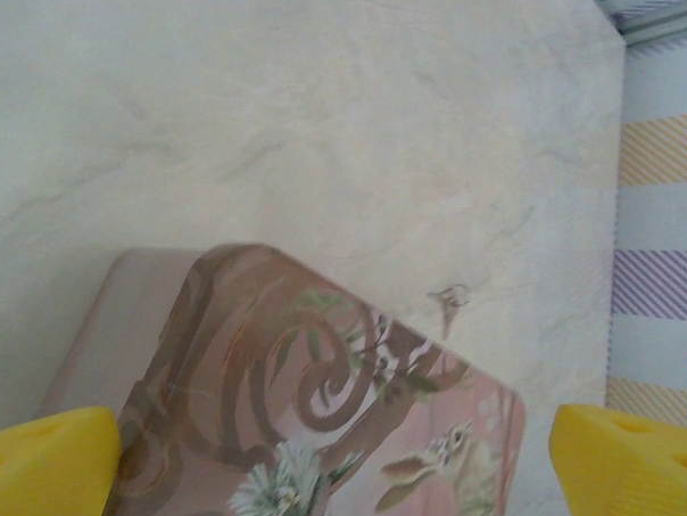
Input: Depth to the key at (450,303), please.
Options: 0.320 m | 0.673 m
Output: 0.320 m
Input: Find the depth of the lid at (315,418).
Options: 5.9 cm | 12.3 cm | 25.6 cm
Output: 12.3 cm
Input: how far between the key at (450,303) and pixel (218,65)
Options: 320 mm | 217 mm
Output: 217 mm
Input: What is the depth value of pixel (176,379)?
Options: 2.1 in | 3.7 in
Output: 3.7 in
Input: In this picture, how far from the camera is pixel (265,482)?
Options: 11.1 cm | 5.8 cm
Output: 11.1 cm
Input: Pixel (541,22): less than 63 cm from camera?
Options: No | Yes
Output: Yes
